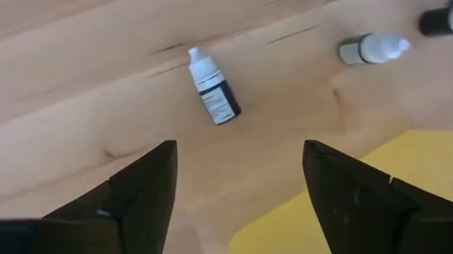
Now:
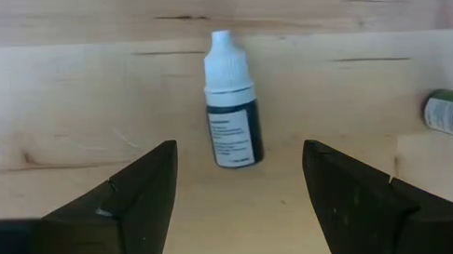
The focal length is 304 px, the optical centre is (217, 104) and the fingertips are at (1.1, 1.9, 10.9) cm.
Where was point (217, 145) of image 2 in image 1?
[211, 112]
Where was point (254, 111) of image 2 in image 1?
[226, 85]
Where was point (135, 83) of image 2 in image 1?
[154, 93]
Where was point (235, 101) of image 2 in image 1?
[212, 84]
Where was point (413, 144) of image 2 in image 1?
[343, 79]
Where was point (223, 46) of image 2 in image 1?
[196, 56]
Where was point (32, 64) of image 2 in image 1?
[96, 100]
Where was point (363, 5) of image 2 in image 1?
[275, 4]
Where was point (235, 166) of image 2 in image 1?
[224, 120]
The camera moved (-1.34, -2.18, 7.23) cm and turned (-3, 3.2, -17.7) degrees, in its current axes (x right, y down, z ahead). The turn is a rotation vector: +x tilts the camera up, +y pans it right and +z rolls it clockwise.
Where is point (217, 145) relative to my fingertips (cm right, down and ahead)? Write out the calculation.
Same point in image 1: (211, 112)
Lens distortion: small
Corrected for the turn = (211, 112) rotated by (3, -3.2, 17.7) degrees = (195, 92)
Disparity in y = 92 − 145 = -53 px
Pixels from centre = 92 − 104 = -12 px
Depth = (focal length × move down − pixels from centre × move ahead) / disparity = (304 × (-2.18) − (-12) × 7.23) / (-53) = (-662.72 − (-86.76)) / (-53) = -575.96 / (-53) = 10.9 cm
Right of the camera = (x − centre x) × depth / focal length = (217 − 217) × 10.9 / 304 = 0.0 cm
Down from the camera = (y − centre y) × depth / focal length = (145 − 104) × 10.9 / 304 = 1.5 cm
From the fingertips = (right, down, depth) − fingertips = (0.0, 1.5, 10.9) − (1.1, 1.9, 10.9) = (-1.1, -0.4, 0.0) cm
Would closing now pinch that exact spot? yes
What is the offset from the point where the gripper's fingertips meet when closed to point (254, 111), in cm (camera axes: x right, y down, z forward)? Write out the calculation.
Same point in image 1: (226, 85)
Lens distortion: small
Corrected for the turn = (226, 85) rotated by (3, -3.2, 17.7) degrees = (217, 70)
Disparity in y = 70 − 111 = -41 px
Pixels from centre = 70 − 104 = -34 px
Depth = (focal length × move down − pixels from centre × move ahead) / disparity = (304 × (-2.18) − (-34) × 7.23) / (-41) = (-662.72 − (-245.82)) / (-41) = -416.9 / (-41) = 10.2 cm
Right of the camera = (x − centre x) × depth / focal length = (254 − 217) × 10.2 / 304 = 1.2 cm
Down from the camera = (y − centre y) × depth / focal length = (111 − 104) × 10.2 / 304 = 0.2 cm
From the fingertips = (right, down, depth) − fingertips = (1.2, 0.2, 10.2) − (1.1, 1.9, 10.9) = (0.1, -1.7, -0.7) cm
Would closing now pinch that exact spot? maybe
